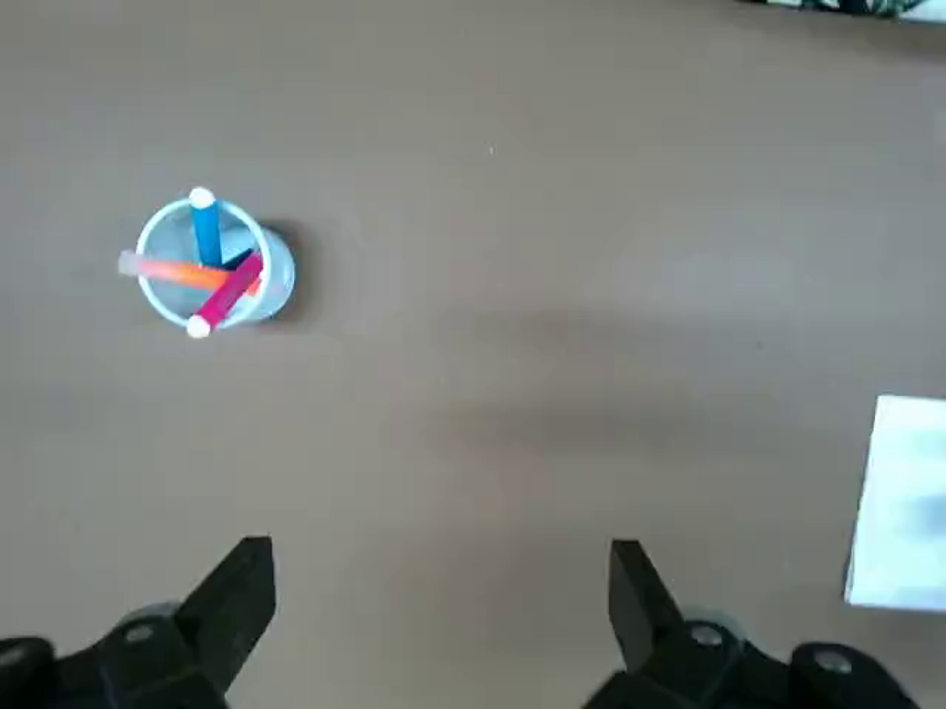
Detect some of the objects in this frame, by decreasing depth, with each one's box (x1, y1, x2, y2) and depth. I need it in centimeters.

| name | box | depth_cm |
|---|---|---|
| white notepad | [845, 396, 946, 610] | 57.4 |
| light blue cup | [136, 199, 296, 329] | 41.3 |
| orange marker | [118, 251, 260, 295] | 40.7 |
| magenta marker | [186, 253, 263, 338] | 38.9 |
| blue marker | [189, 188, 222, 267] | 37.2 |

